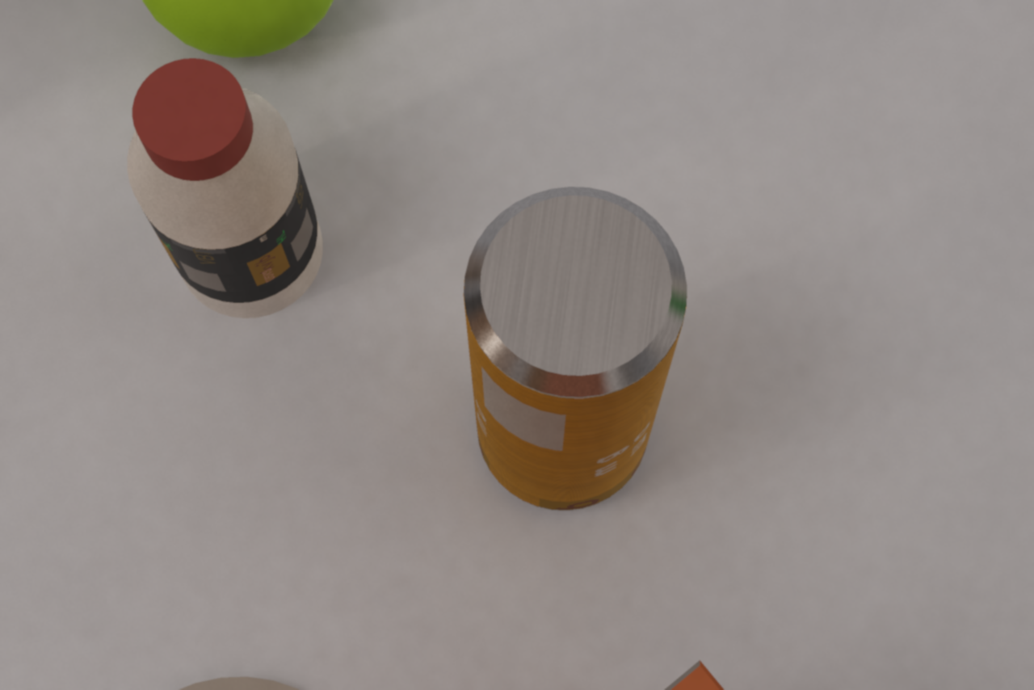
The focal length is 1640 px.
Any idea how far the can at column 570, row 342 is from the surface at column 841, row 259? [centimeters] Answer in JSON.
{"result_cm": 17.7}
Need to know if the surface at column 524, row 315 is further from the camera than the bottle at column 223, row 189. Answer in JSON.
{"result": false}
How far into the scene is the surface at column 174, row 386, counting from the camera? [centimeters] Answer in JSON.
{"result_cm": 51.6}
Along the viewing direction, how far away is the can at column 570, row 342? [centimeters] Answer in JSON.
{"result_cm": 37.9}
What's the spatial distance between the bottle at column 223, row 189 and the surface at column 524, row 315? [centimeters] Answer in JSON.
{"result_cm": 10.9}
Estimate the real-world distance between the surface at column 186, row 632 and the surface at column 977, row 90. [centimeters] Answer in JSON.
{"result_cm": 31.1}
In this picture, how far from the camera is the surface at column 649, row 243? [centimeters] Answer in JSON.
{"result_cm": 38.7}
